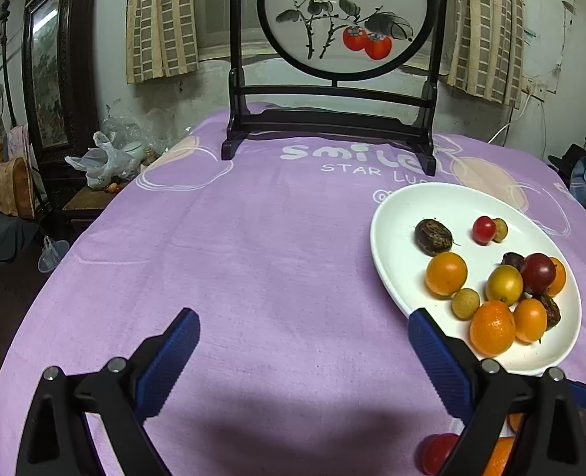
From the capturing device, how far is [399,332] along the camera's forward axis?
0.188m

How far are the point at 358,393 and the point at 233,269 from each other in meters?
0.147

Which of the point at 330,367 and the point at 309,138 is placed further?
the point at 309,138

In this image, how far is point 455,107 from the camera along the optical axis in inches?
34.11

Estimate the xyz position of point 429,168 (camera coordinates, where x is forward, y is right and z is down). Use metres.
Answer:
(0.390, 0.224, -0.114)

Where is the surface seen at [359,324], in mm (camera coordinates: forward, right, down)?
(196, 52, 68)

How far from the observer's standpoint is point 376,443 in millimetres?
126

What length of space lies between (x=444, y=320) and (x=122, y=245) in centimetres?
32.0

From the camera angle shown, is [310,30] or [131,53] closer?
[310,30]

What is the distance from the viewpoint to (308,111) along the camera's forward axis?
43.6 cm

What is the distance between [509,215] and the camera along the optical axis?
266 mm

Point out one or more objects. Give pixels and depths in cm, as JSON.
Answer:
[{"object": "painted screen", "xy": [348, 15], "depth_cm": 30.2}, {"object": "plate", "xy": [394, 215], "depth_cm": 26.7}]

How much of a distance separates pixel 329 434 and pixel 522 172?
587 mm

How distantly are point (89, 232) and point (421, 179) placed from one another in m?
0.463

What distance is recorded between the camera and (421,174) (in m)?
0.386

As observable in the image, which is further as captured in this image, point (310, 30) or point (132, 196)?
point (310, 30)

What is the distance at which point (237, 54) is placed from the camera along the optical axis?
0.369 metres

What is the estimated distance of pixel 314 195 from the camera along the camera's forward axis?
325 millimetres
